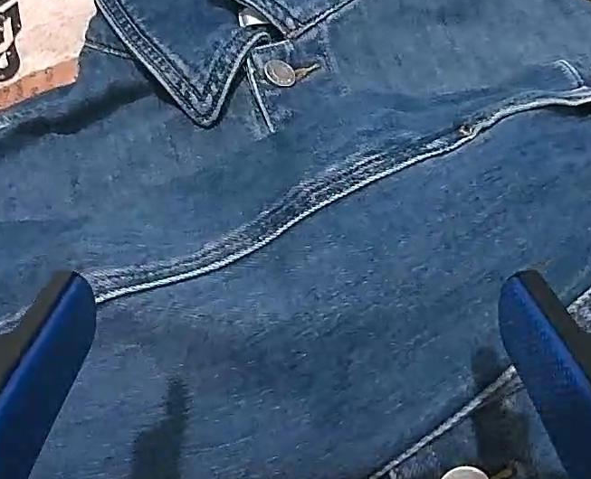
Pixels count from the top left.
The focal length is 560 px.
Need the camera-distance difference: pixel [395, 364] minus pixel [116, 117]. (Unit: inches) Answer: approx. -3.5 inches
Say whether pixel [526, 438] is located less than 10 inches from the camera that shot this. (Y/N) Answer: Y
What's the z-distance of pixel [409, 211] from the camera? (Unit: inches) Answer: approx. 7.2 inches
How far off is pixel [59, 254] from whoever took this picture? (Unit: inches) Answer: approx. 8.4 inches
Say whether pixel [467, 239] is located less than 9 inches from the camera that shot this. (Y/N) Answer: Y
